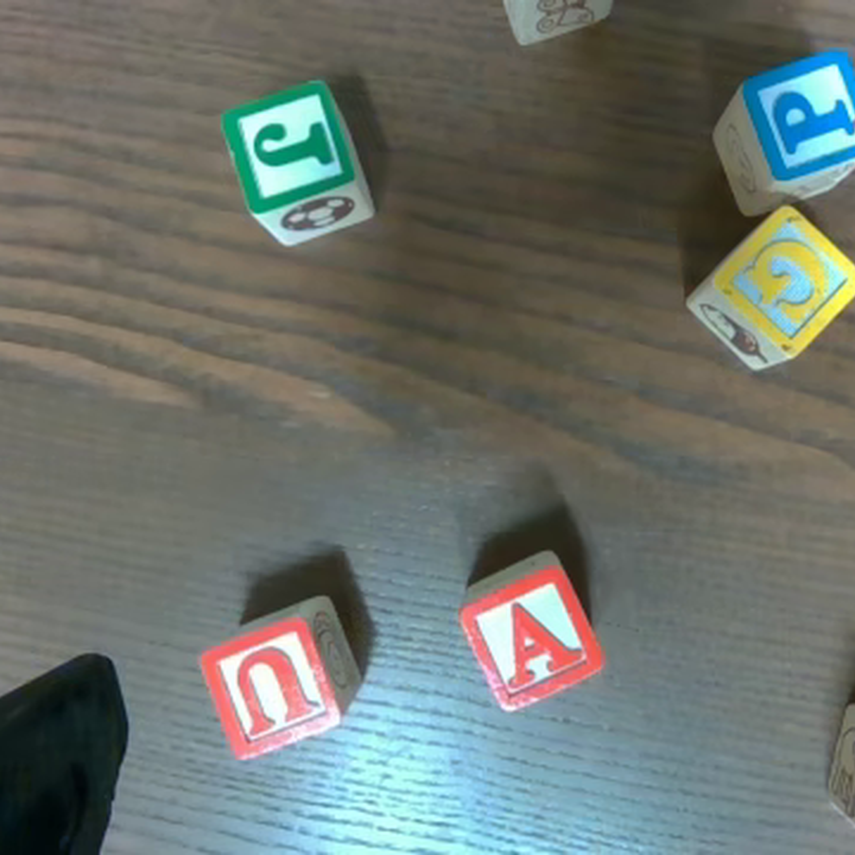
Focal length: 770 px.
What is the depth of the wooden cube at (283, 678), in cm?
19.6
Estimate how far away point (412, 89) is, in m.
0.234
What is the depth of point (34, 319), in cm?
23.4
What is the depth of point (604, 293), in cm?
23.1
